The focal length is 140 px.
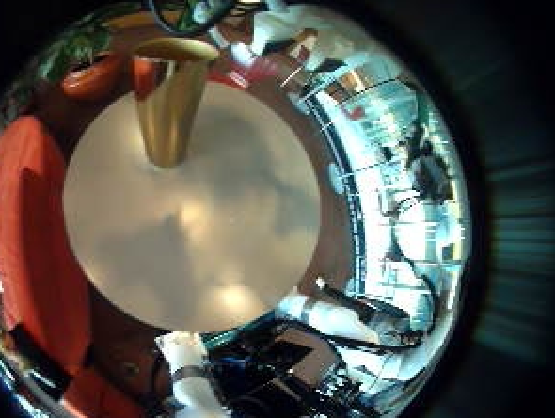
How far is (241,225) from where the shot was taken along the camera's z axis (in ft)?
1.281

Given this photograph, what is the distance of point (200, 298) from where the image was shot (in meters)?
0.267

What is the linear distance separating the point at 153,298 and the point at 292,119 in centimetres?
285.8

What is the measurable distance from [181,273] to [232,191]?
26.7 cm

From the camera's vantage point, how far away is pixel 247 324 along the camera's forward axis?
411 millimetres

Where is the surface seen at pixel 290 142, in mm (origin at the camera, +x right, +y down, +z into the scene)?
(73, -295, 637)

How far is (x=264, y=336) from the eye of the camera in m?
0.441

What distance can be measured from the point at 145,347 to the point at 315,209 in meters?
1.524

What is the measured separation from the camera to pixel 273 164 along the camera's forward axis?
53.2cm

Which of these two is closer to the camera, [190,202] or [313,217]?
[190,202]

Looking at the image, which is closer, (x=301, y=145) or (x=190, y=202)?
(x=190, y=202)

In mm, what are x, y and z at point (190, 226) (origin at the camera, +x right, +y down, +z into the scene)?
(-204, 39, 291)

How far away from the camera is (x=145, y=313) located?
16.3 centimetres

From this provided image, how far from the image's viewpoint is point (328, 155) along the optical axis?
9.637 ft

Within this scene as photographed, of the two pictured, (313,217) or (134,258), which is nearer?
(134,258)

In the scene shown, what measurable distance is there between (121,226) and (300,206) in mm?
583

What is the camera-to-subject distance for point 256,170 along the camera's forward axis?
0.472m

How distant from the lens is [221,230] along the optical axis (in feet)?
1.129

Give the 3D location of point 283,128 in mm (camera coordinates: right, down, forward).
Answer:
(48, -357, 626)

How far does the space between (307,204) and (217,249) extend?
42.0 centimetres

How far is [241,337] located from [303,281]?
151.2 centimetres

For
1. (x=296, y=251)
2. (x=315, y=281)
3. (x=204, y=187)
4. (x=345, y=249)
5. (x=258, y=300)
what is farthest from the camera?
(x=345, y=249)

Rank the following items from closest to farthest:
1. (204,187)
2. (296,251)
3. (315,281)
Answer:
1. (204,187)
2. (296,251)
3. (315,281)
